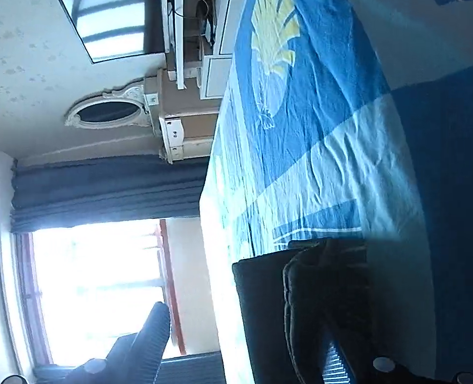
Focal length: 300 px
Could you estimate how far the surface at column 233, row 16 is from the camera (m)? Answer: It's 1.20 m away.
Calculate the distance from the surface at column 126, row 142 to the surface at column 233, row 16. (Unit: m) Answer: They're about 2.42 m apart.
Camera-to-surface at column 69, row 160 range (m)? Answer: Maybe 3.14 m.
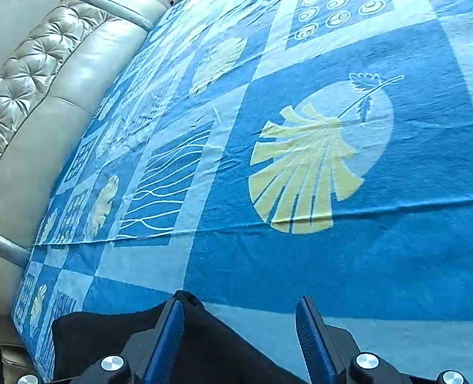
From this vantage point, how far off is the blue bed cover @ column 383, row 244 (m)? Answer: Approximately 0.14 m.
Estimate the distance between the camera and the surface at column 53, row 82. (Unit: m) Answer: I'd estimate 1.04 m.
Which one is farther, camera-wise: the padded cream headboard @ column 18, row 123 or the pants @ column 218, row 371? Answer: The padded cream headboard is the farther one.
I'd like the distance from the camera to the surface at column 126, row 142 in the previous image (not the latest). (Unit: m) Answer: 3.27 m or so.
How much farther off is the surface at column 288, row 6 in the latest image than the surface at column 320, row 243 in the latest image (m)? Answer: Around 0.23 m, I think.
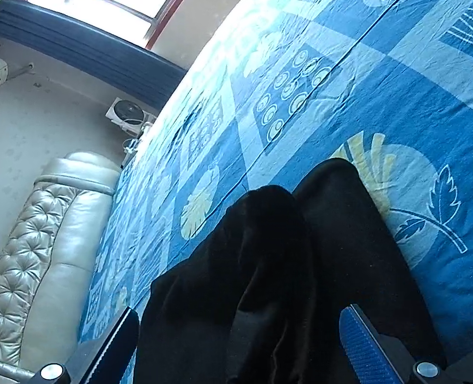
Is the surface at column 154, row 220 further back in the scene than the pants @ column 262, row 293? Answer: Yes
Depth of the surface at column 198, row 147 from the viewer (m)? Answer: About 0.66 m.
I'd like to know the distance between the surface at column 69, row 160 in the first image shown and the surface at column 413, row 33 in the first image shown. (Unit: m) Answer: It's about 3.67 m.
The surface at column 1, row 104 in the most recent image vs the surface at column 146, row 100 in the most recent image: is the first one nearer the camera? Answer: Yes
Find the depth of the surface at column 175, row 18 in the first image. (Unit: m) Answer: Estimated at 1.24 m.
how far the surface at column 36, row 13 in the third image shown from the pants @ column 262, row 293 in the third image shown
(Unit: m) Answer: roughly 3.47 m
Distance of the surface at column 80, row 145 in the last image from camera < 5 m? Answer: Yes
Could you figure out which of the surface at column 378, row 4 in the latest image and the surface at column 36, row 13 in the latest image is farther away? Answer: I think the surface at column 36, row 13 in the latest image.
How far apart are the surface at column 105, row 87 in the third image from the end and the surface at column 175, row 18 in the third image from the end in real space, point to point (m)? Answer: About 1.31 m, straight-line.
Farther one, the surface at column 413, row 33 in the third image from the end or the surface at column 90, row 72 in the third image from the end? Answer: The surface at column 90, row 72 in the third image from the end, I'd say.
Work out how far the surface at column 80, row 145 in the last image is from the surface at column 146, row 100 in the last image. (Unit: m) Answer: Looks like 0.89 m.
